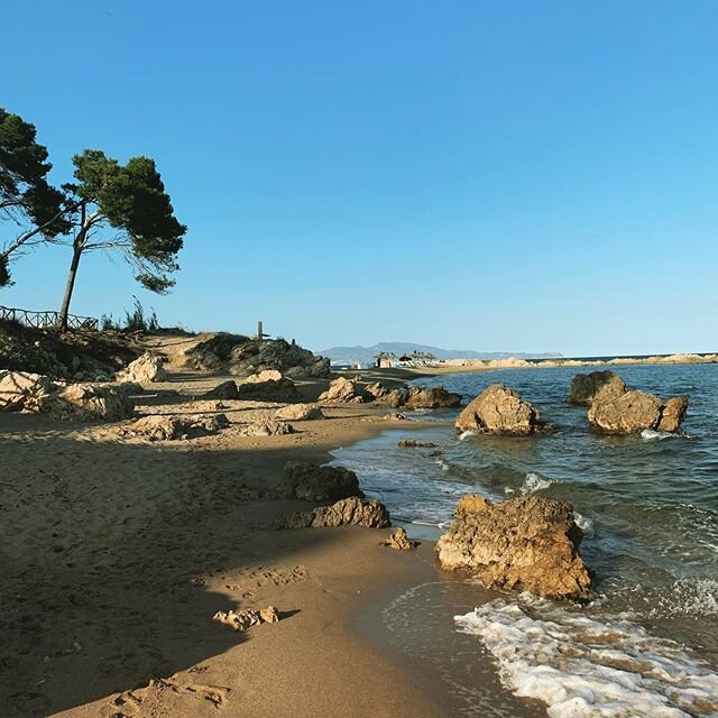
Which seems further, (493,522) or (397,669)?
(493,522)

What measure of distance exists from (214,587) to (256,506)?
334 centimetres

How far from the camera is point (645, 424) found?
19.8m

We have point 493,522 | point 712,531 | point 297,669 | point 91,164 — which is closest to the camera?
point 297,669

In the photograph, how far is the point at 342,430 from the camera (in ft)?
63.5

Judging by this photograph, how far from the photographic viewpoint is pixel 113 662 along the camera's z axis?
430cm

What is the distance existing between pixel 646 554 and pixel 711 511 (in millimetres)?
3014

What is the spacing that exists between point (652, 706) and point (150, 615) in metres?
4.10

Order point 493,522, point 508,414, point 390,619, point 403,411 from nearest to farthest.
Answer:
point 390,619 → point 493,522 → point 508,414 → point 403,411

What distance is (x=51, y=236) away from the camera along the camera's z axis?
35719 mm

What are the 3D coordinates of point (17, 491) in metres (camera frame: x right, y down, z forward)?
(-5.18, 2.02, 8.58)

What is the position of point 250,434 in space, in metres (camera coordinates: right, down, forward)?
(-3.03, 2.12, 15.86)

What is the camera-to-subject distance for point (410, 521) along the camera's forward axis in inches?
349

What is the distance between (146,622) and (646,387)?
45497mm

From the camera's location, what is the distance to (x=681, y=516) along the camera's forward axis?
30.1 ft

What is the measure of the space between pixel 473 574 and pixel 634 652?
6.90ft

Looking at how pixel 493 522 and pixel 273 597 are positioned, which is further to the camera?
pixel 493 522

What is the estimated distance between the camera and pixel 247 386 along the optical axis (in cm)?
2819

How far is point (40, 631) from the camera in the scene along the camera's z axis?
15.6 feet

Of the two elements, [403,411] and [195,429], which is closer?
[195,429]

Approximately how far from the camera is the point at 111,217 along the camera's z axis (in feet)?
114

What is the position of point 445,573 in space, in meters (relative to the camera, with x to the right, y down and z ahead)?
(1.00, 2.48, 6.53)

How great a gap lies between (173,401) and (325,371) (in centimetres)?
2257
